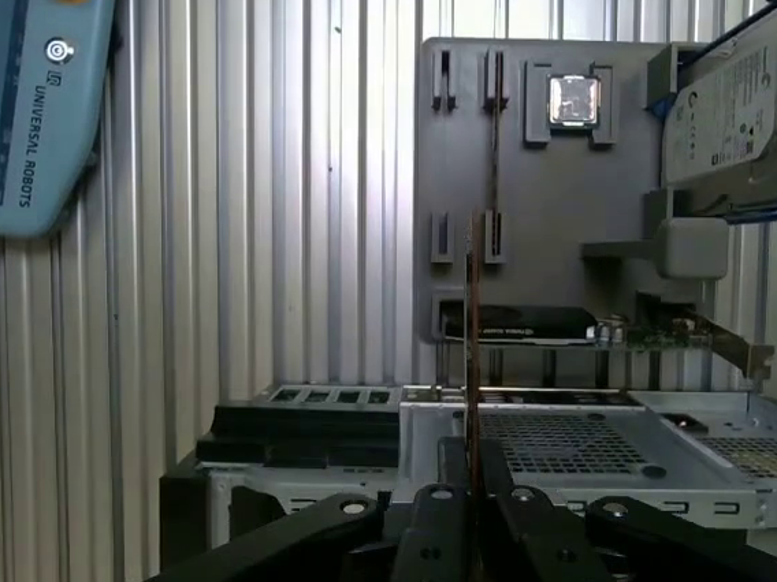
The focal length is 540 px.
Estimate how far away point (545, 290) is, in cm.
38.4
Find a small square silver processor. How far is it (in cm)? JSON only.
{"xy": [575, 93], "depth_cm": 36.6}
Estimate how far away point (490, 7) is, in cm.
38.0
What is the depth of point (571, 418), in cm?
32.6
